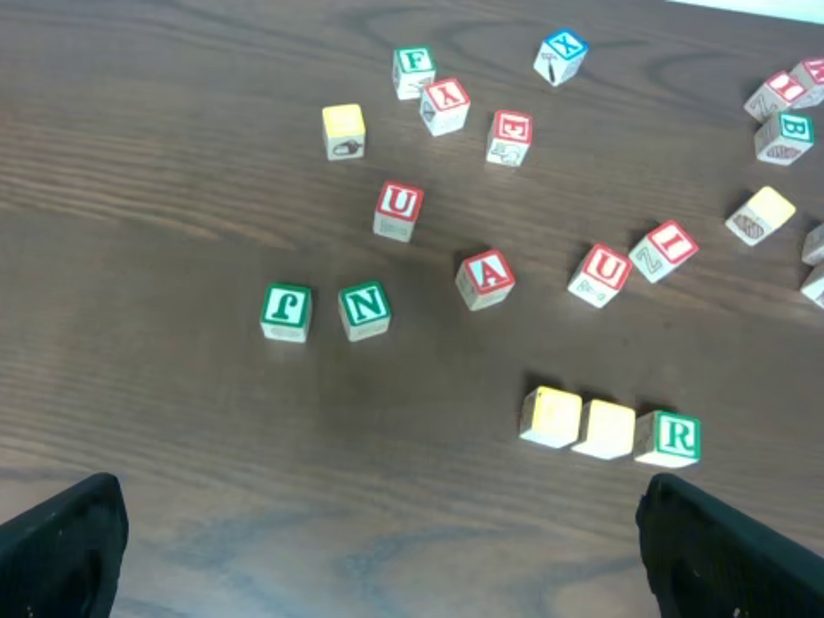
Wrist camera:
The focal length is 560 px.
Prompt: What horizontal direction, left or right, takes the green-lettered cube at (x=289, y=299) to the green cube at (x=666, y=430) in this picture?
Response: right

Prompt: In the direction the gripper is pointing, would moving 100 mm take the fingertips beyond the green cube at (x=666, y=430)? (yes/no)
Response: no

